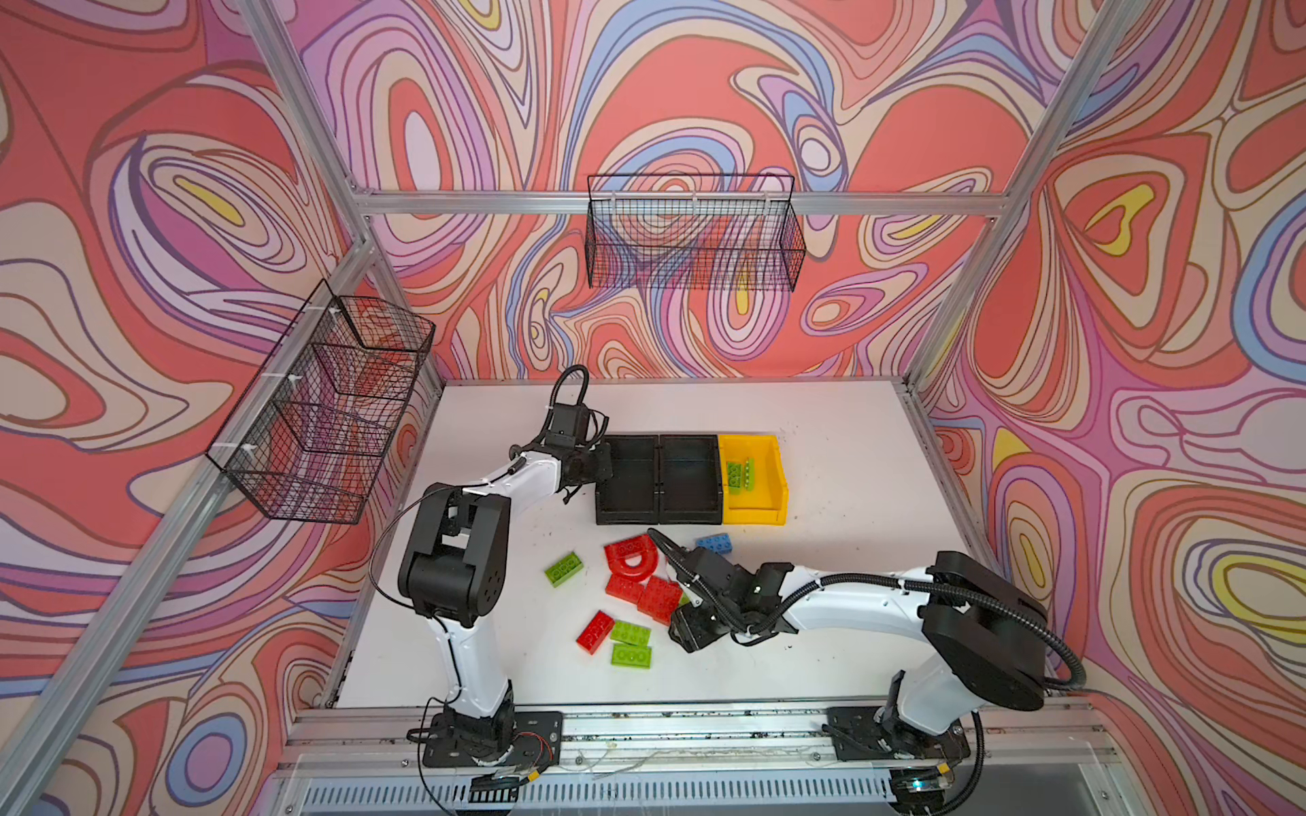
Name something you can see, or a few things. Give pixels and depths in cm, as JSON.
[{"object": "red lego", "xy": [600, 624], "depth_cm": 83.7}]
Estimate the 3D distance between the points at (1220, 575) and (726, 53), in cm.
96.7
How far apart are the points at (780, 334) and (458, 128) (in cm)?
77.3
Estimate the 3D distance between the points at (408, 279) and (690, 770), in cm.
104.3
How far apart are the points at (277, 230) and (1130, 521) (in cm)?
131.4
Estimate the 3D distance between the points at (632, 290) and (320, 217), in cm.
58.0
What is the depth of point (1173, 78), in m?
0.652
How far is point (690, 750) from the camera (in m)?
0.739
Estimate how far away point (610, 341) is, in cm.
119.1
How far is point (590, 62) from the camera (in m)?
0.791
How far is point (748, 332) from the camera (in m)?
1.193
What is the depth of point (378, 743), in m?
0.752
